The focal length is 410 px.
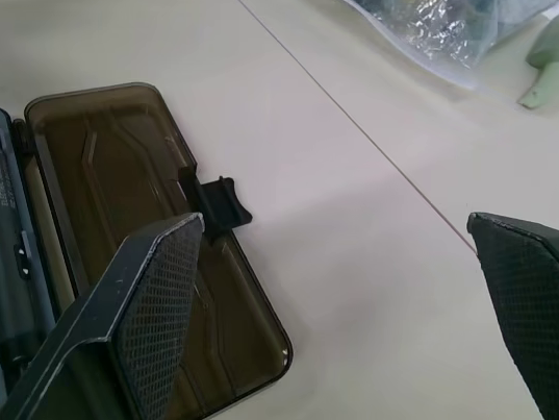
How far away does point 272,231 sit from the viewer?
0.246 metres

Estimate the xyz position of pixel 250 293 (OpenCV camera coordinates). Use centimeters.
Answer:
(-1.5, 4.3, 21.3)

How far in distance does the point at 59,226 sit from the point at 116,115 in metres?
0.091

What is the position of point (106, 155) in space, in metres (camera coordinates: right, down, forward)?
(-0.105, -0.033, 0.247)

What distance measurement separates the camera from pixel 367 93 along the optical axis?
1.183ft

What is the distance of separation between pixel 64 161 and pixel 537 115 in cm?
41.8

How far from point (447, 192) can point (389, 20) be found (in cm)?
19.4

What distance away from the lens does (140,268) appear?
69 mm

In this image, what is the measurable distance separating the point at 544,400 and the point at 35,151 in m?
0.258

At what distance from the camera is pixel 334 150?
0.306 m

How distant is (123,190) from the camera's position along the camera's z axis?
0.772 feet

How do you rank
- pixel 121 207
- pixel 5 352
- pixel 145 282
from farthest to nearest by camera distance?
pixel 121 207
pixel 5 352
pixel 145 282

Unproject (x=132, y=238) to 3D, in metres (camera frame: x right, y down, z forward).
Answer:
(-0.028, 0.005, 0.079)

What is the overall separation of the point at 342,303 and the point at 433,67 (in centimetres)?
26.2

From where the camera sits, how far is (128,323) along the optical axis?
6.2 cm

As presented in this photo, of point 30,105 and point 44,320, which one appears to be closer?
point 44,320

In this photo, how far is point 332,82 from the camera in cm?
35.9

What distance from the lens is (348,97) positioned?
351 millimetres

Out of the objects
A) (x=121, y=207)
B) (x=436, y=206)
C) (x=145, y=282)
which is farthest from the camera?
(x=436, y=206)

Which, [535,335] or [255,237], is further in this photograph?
[255,237]

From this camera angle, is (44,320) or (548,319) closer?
(548,319)

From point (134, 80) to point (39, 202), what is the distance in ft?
0.423

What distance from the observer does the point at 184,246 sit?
0.296ft
